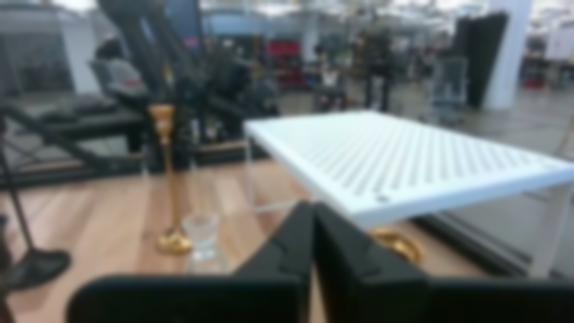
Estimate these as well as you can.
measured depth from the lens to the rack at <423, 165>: 0.27 m
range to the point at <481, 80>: 5.00 m
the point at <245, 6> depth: 4.08 m
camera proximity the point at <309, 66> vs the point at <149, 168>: the point at <149, 168>
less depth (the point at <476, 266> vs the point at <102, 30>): the point at <476, 266>
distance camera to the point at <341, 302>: 0.07 m
